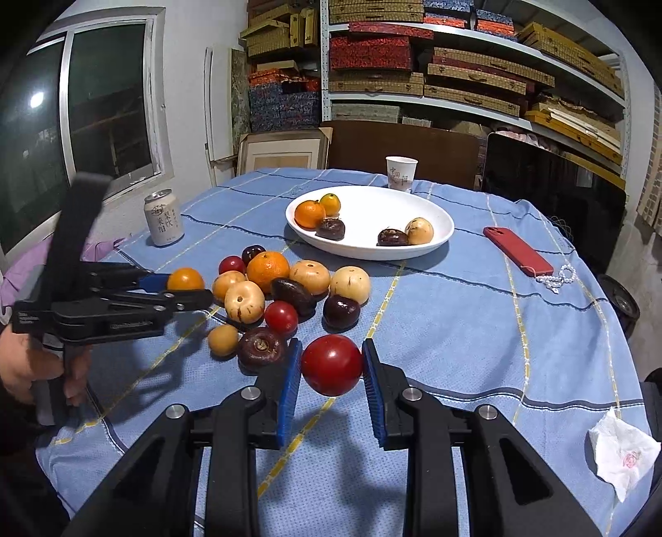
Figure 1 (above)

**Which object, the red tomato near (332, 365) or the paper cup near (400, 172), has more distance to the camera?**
The paper cup

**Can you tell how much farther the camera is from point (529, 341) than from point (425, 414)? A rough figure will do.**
13 centimetres

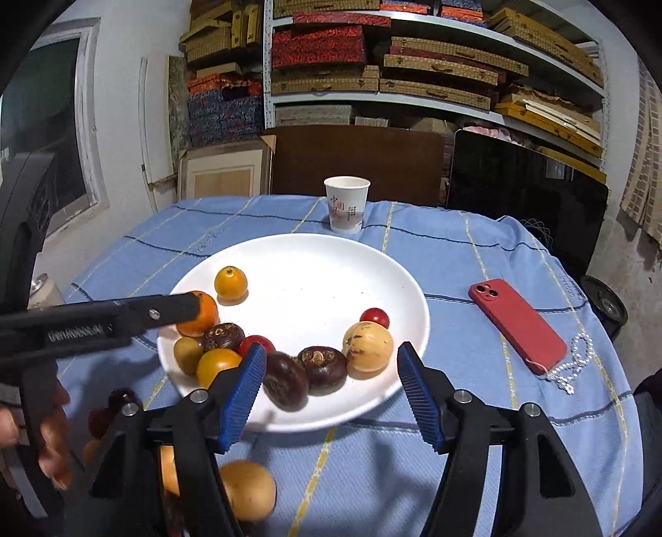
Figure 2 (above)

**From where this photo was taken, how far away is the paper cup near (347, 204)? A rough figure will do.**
38 centimetres

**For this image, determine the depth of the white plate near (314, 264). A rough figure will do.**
32 centimetres

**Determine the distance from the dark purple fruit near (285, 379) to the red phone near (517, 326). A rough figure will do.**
25 centimetres

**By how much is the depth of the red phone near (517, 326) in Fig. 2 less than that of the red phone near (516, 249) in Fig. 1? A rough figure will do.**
11 centimetres

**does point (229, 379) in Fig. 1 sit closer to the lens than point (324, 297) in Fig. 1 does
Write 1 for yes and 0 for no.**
1

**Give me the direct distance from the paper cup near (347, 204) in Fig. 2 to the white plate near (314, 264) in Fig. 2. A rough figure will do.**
12 centimetres

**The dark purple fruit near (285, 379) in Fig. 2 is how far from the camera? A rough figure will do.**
16 centimetres

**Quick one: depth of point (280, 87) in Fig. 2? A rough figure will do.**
97 centimetres

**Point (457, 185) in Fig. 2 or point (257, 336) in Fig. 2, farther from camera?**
Point (457, 185) in Fig. 2

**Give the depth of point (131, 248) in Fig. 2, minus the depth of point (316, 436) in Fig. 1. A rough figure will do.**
23 centimetres

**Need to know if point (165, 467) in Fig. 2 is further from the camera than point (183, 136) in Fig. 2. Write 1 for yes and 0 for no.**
0

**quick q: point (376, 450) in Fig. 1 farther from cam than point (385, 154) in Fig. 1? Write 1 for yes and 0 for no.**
0

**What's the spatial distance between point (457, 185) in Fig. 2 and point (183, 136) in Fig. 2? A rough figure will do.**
161 centimetres

